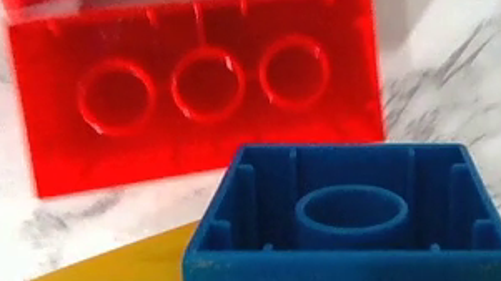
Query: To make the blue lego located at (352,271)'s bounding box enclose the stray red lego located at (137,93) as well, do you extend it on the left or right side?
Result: left
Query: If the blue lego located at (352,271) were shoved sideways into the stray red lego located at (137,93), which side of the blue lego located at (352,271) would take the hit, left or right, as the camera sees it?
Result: left
